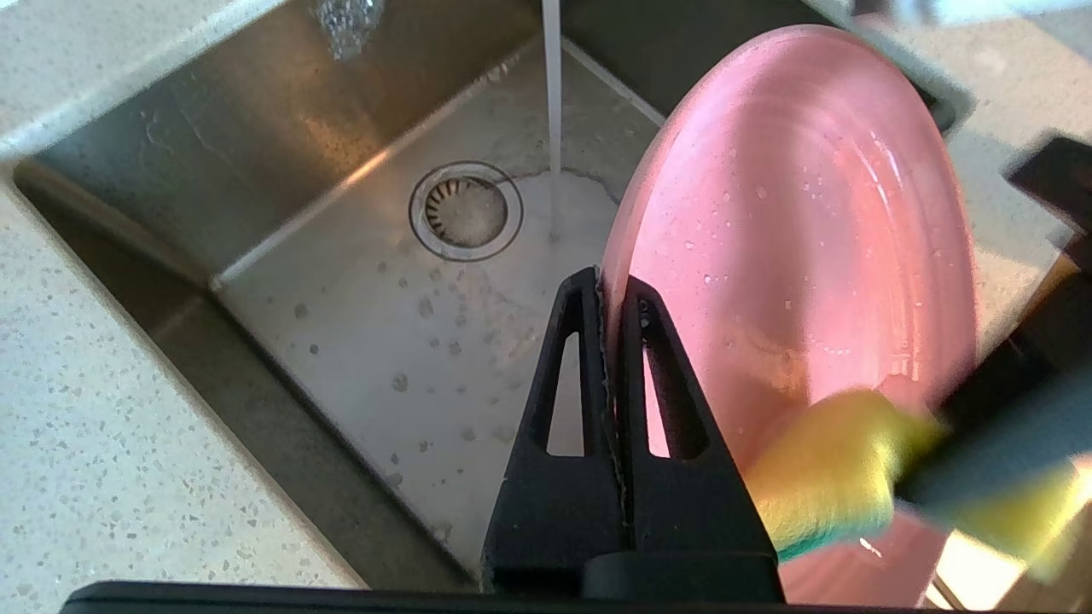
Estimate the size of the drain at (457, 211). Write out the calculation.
True size: about 11.9 cm
Opposite edges: (409, 211), (522, 211)
Size in pixels = 522 - 409 = 113 px
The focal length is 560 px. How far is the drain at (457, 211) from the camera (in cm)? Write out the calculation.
Distance from the camera = focal length * true size / size in pixels = 560 * 11.9 / 113 = 59.0 cm
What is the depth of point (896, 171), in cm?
20.4
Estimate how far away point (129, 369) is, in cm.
29.5
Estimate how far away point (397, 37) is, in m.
0.505
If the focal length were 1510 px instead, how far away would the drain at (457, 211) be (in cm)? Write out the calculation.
Distance from the camera = focal length * true size / size in pixels = 1510 * 11.9 / 113 = 159.0 cm
